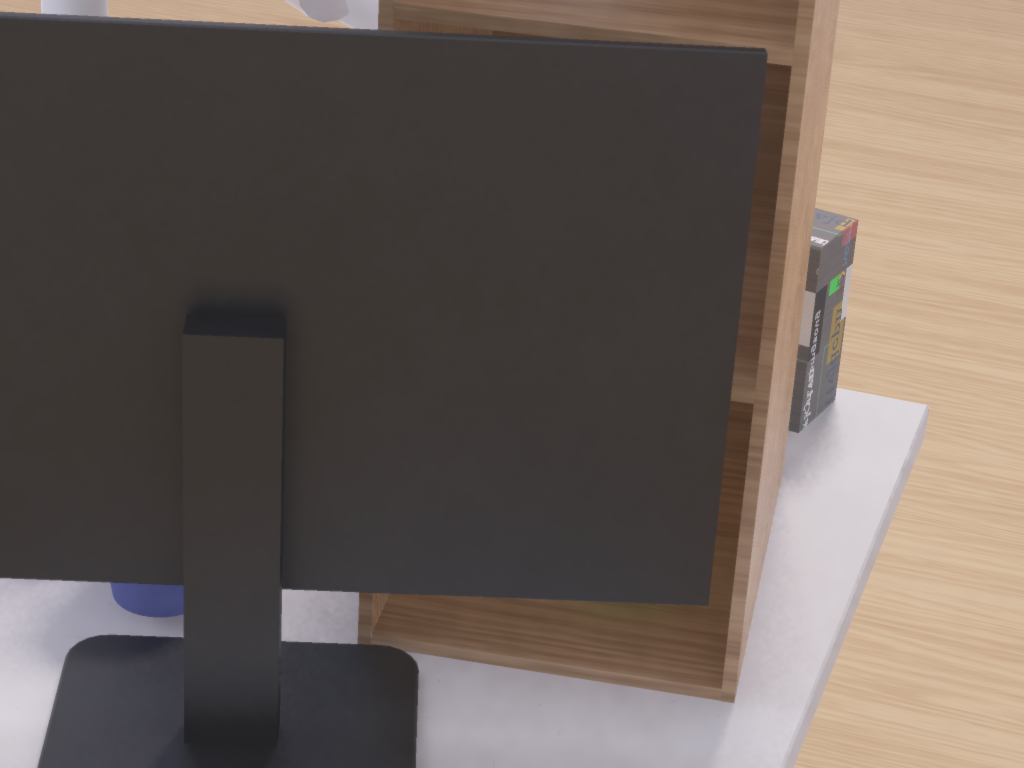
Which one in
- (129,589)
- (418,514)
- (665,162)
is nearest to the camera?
(665,162)

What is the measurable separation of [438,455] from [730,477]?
1.420 feet

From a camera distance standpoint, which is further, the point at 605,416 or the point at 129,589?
the point at 129,589

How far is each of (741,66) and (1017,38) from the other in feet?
11.458

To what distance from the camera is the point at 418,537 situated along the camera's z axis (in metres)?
1.467

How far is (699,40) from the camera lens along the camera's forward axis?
1.398 meters

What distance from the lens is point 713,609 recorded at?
166.6 centimetres

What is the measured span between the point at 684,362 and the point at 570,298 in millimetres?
76

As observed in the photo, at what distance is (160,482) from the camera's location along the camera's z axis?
1448 millimetres

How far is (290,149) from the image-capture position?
1355 millimetres

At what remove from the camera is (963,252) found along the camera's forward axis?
3.810 m

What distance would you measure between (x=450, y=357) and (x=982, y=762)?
1396mm

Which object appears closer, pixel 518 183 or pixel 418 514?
pixel 518 183

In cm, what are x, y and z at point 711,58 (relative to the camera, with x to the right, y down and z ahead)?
(10.5, -17.2, 133.5)

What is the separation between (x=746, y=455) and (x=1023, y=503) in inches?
53.66

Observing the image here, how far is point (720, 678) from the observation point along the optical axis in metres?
1.594

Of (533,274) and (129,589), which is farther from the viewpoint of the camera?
(129,589)

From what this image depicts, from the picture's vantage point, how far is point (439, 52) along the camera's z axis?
1.331m

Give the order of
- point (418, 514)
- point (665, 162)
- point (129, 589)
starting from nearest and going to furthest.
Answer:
point (665, 162) → point (418, 514) → point (129, 589)

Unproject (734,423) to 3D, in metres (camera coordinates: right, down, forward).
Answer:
(0.162, 0.029, 1.848)

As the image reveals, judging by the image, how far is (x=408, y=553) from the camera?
1472mm

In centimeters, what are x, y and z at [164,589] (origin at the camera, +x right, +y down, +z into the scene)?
(-22.3, 13.2, 162.3)

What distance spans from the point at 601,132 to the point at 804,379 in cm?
57.6
